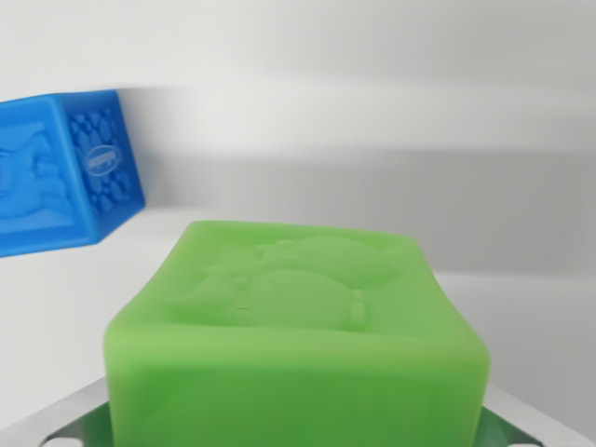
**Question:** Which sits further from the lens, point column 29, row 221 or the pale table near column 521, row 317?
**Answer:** The pale table near column 521, row 317 is more distant.

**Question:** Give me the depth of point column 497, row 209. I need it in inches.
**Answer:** 8.5 inches, roughly.

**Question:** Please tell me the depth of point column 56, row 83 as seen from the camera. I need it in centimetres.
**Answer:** 20.2 centimetres or so.

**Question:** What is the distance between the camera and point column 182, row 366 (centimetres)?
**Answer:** Close to 7.0 centimetres.

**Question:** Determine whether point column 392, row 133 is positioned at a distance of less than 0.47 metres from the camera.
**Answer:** Yep.

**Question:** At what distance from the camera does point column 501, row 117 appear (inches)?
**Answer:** It's roughly 8.0 inches from the lens.

